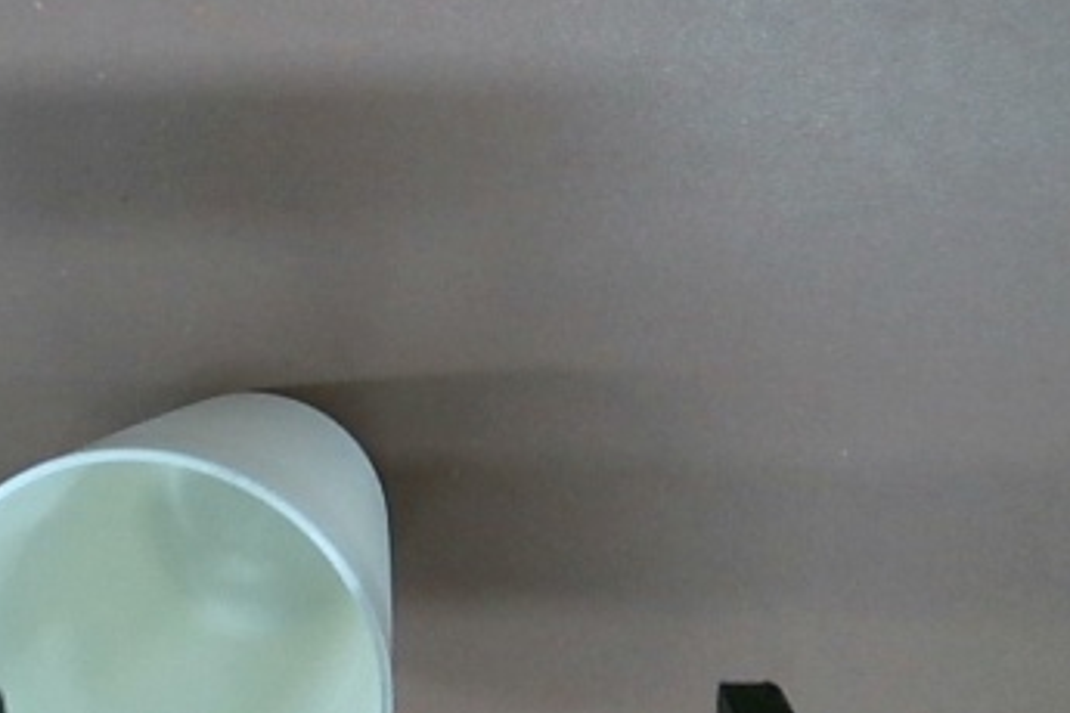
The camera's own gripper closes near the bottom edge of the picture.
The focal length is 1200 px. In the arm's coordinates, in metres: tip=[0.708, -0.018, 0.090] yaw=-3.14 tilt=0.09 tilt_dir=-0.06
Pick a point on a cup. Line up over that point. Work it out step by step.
Cup: pixel (169, 596)
Going straight down, the gripper lands at: (381, 643)
Gap right in the picture ≈ -0.055 m
Gap up in the picture ≈ -0.022 m (as if seen from straight overhead; perspective puts the point's pixel above the landing spot)
Picture right, in the arm's axes = (cos(yaw), sin(yaw)) = (cos(-3.14), sin(-3.14)) = (-1.000, -0.002)
Picture up, in the arm's axes = (-sin(yaw), cos(yaw)) = (0.002, -1.000)
Move = gap right * picture right + gap up * picture up = -0.055 * (-1.000, -0.002) + (-0.022) * (0.002, -1.000) = (0.055, 0.022) m
New position = tip + move = (0.708, -0.018) + (0.055, 0.022) = (0.763, 0.004) m
Distance to move = sqrt(0.055^2 + 0.022^2) = 0.059 m
Already lined up (within 0.02 m)? 0.059 >= 0.02, so no
